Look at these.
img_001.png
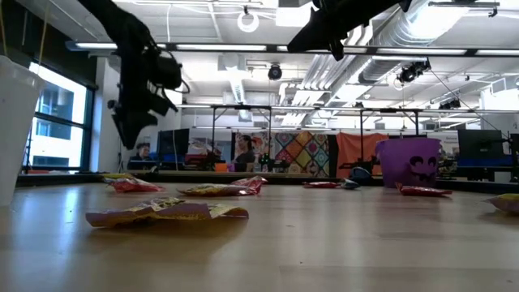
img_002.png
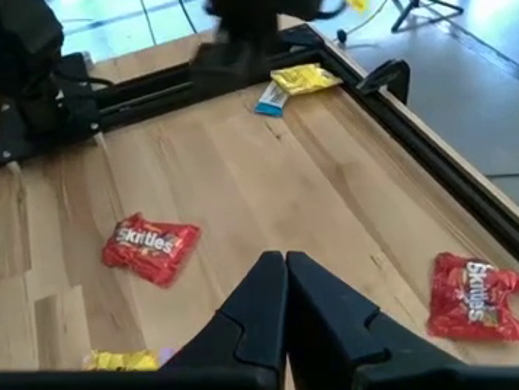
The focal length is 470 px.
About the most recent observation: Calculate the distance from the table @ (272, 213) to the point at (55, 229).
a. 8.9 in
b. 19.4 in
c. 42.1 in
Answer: a
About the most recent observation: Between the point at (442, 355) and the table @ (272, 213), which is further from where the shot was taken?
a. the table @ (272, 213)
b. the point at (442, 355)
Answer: a
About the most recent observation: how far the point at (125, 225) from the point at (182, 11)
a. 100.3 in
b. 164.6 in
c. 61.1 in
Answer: a
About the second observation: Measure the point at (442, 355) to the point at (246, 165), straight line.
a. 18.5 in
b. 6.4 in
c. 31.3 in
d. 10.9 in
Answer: a
